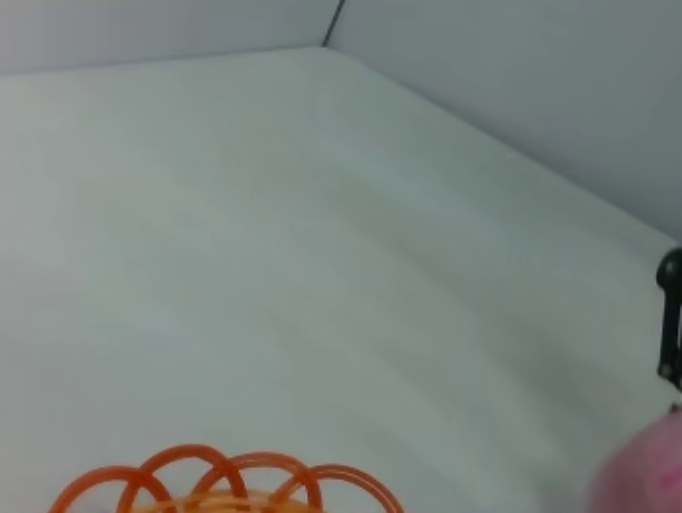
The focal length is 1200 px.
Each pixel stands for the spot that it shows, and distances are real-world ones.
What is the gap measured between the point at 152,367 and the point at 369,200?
0.274 metres

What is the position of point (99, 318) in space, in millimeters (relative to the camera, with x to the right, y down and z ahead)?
(-96, 25, 476)

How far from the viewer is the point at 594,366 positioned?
0.627 metres

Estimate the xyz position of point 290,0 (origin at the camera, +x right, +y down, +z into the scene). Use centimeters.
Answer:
(-3.5, -17.6, 84.8)

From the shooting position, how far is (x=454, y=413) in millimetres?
523

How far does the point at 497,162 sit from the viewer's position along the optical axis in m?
0.866

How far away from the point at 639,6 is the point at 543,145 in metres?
0.119

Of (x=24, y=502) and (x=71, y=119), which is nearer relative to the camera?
(x=24, y=502)

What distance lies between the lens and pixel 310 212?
2.148 ft

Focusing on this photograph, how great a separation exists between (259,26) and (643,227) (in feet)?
1.003

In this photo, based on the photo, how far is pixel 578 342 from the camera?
64.7cm

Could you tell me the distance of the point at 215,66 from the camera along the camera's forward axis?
0.804 m

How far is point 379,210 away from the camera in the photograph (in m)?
0.698

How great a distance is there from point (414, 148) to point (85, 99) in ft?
0.810

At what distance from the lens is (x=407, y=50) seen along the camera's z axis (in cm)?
93.5

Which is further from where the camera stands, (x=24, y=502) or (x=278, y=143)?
(x=278, y=143)

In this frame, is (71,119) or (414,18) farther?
(414,18)

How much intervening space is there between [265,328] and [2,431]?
0.498 feet

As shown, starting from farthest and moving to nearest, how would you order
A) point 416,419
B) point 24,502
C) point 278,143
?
point 278,143 → point 416,419 → point 24,502

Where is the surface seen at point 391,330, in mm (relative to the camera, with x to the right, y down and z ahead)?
(24, 35, 570)

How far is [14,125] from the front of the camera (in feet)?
1.967

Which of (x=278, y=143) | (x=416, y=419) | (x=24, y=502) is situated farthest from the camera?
(x=278, y=143)

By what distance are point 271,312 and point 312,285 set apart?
46 millimetres
